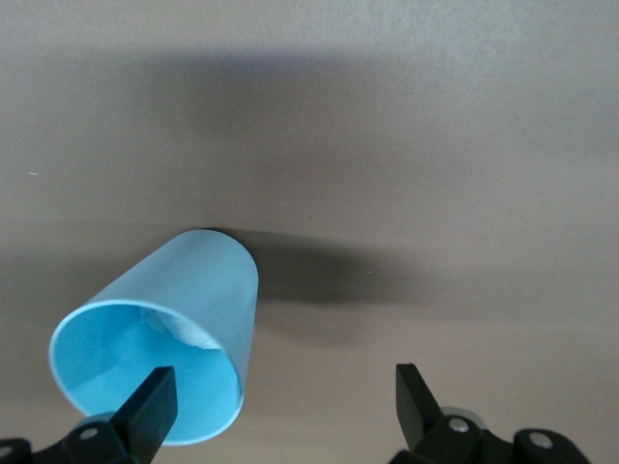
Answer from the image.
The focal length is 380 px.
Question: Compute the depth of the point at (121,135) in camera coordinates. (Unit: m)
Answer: I'd estimate 0.187 m.

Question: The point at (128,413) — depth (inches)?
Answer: Around 4.5 in.

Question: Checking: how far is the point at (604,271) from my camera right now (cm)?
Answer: The point at (604,271) sits about 19.7 cm away.

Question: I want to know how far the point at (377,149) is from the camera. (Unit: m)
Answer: It's about 0.179 m away.

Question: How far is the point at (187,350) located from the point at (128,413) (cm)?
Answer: It comes to 8.6 cm.

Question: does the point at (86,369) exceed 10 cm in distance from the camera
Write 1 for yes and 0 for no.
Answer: 1

